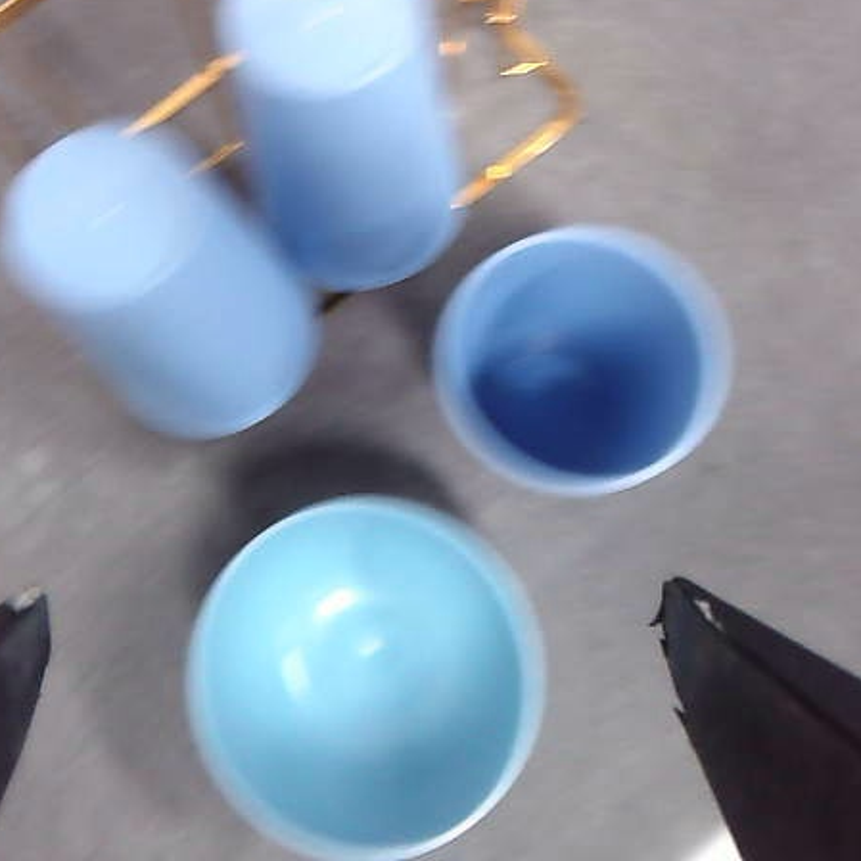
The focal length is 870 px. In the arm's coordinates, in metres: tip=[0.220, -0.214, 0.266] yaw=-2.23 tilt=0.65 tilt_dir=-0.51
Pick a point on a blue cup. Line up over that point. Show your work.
Blue cup: at (367, 668)
Spot straight below the gripper: (430, 641)
Error right in the image ≈ -0.025 m
Error up in the image ≈ -0.010 m
Image right, in the arm's axes = (cos(yaw), sin(yaw)) = (cos(-2.23), sin(-2.23)) = (-0.612, -0.790)
Image up, in the arm's axes = (-sin(yaw), cos(yaw)) = (0.790, -0.612)
Move = error right * image right + error up * image up = -0.025 * (-0.612, -0.790) + (-0.010) * (0.790, -0.612) = (0.007, 0.026) m
Target = tip + move = (0.220, -0.214) + (0.007, 0.026) = (0.227, -0.188) m
Length of the move = sqrt(0.007^2 + 0.026^2) = 0.027 m
Lined up to begin with (within 0.02 m)? 0.027 >= 0.02, so no
